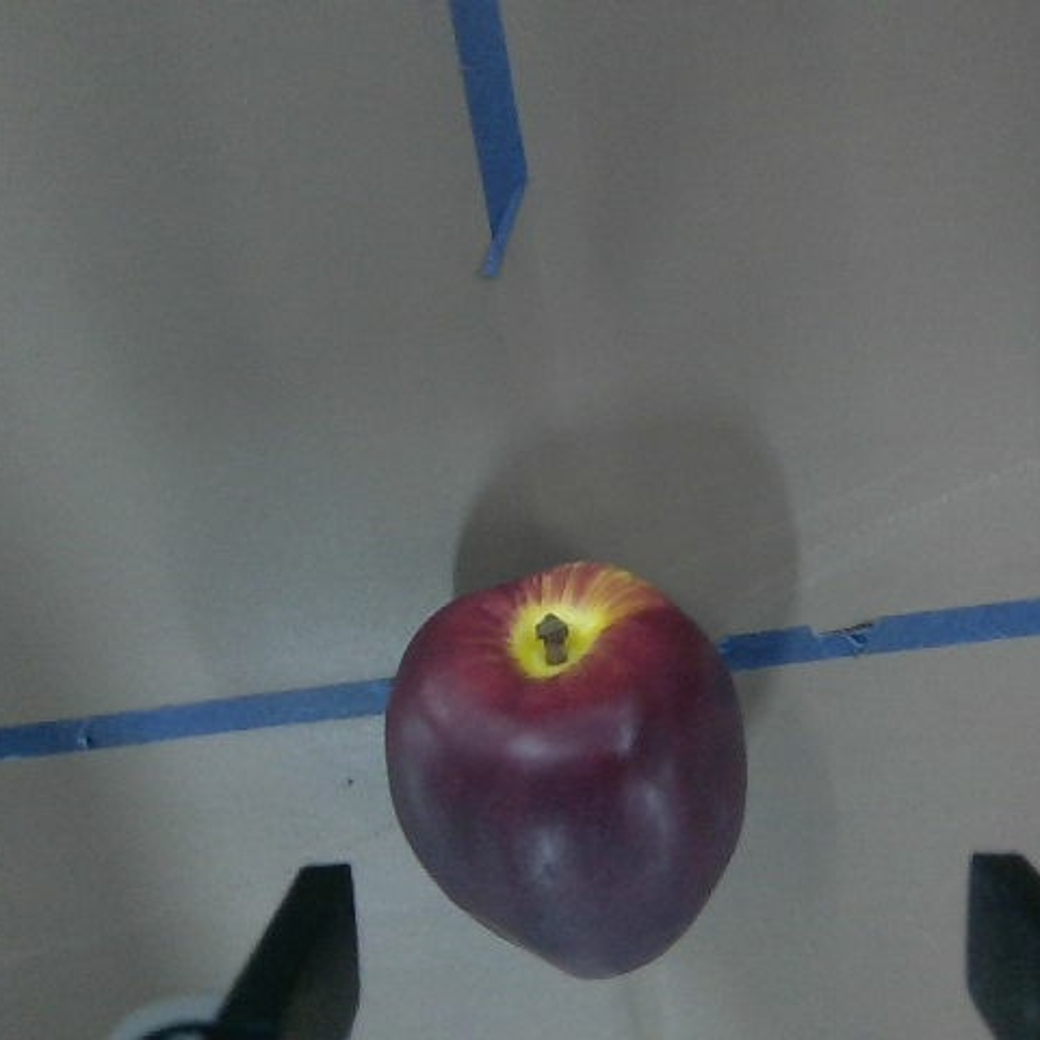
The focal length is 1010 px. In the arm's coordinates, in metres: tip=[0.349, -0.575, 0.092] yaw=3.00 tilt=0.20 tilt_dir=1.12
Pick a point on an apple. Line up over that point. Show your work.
Apple: pixel (564, 731)
Going straight down, the gripper lands at: (654, 786)
Error right in the picture ≈ -0.017 m
Error up in the picture ≈ 0.011 m
Picture right, in the arm's axes = (cos(yaw), sin(yaw)) = (cos(3.00), sin(3.00)) = (-0.990, 0.141)
Picture up, in the arm's axes = (-sin(yaw), cos(yaw)) = (-0.141, -0.990)
Move = error right · picture right + error up · picture up = -0.017 · (-0.990, 0.141) + 0.011 · (-0.141, -0.990) = (0.015, -0.013) m
Target = tip + move = (0.349, -0.575) + (0.015, -0.013) = (0.364, -0.588) m
Distance to move = √(0.015² + (-0.013)²) = 0.01985 m
Lined up before the move (within 0.02 m)? 0.01985 < 0.02, so yes
